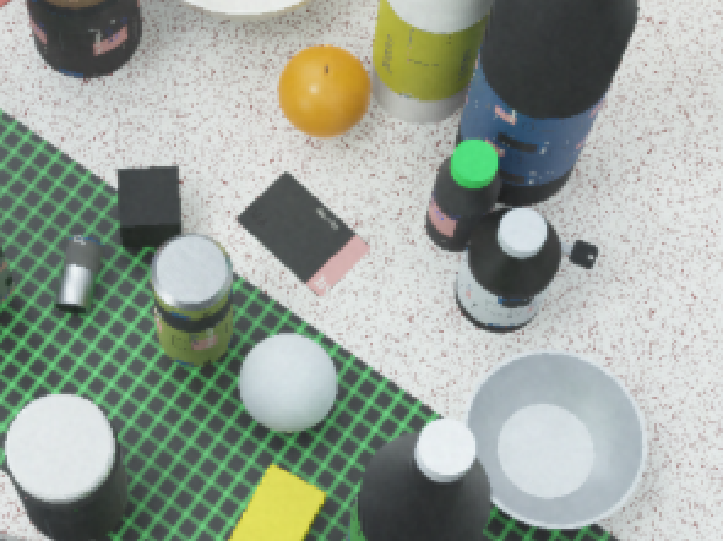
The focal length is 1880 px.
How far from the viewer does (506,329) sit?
133.4 centimetres

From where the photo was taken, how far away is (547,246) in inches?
49.45

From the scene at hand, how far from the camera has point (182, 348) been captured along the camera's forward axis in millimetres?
1278

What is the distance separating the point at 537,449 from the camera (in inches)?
51.69

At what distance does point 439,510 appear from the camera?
1063 millimetres

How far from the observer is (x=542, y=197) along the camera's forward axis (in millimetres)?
1369

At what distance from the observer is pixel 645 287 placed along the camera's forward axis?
4.469 feet

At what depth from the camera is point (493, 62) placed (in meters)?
1.207

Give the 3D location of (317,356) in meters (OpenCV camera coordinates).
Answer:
(-0.030, 0.057, 1.268)

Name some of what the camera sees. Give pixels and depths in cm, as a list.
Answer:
- jar [67, 468]: 115.3 cm
- cube [148, 206]: 131.1 cm
- card [302, 233]: 135.8 cm
